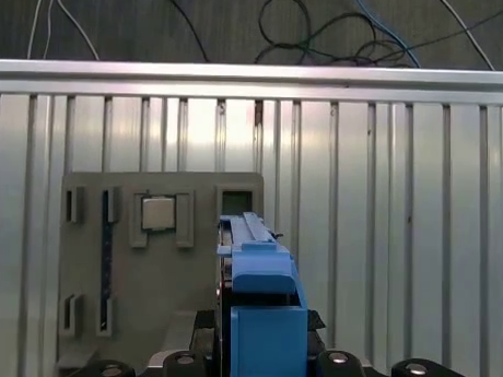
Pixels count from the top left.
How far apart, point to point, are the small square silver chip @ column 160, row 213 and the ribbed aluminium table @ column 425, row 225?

Approximately 27.6 centimeters.

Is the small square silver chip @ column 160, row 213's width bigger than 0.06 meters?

No

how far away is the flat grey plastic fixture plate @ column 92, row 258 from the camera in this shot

44.0 centimeters from the camera.

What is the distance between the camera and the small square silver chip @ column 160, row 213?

The depth is 43.4 centimeters.

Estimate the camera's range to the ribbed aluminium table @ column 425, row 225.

Somewhere near 45.2 centimeters.

